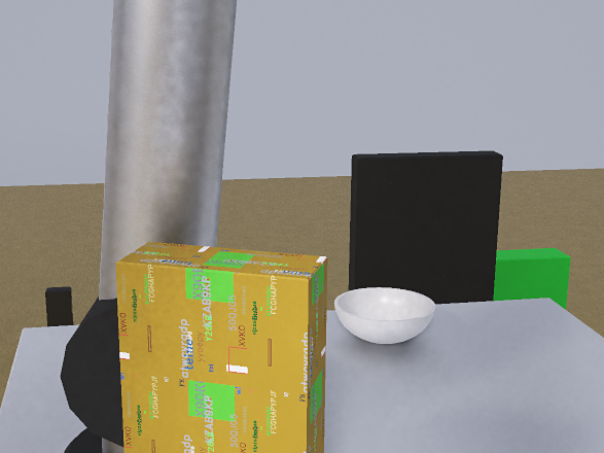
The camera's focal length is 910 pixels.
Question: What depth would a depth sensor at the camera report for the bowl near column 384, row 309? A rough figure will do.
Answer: 824 mm

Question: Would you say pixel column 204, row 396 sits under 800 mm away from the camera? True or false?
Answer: true

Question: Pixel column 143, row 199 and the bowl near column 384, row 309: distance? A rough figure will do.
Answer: 404 mm

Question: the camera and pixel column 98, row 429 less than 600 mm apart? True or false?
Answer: true

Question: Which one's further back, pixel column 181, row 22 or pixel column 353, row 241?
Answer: pixel column 353, row 241

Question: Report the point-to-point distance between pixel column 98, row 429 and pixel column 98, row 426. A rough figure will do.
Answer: 2 mm

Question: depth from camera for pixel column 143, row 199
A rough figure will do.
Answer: 462 mm

